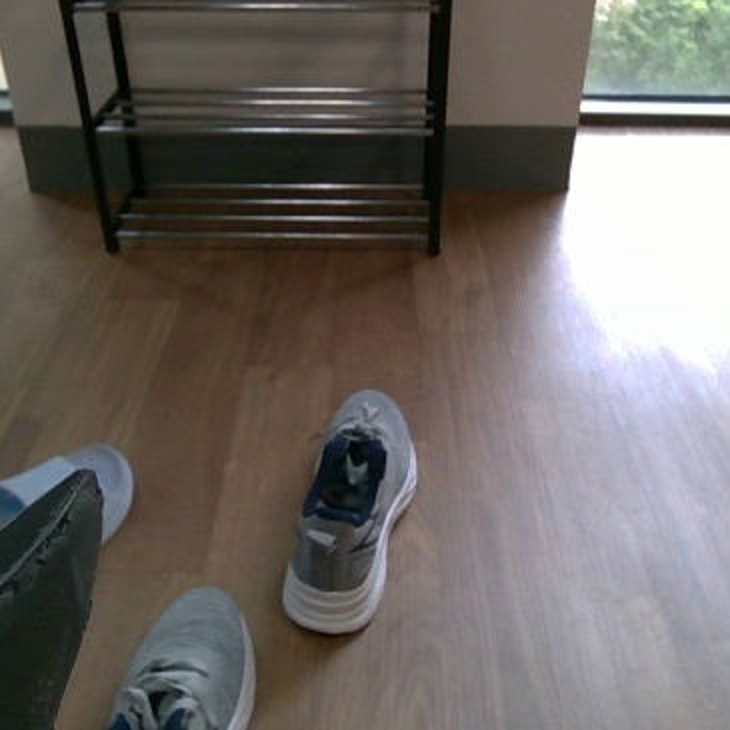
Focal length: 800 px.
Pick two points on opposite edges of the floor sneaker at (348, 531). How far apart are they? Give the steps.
Actual size: about 21.9 cm
Edge pixels: (317, 631), (390, 400)
Size in the image = sqrt((390 - 317)^2 + (631 - 400)^2) = 242 px
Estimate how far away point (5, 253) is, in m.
1.202
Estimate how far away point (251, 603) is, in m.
0.685
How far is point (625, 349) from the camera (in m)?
0.995
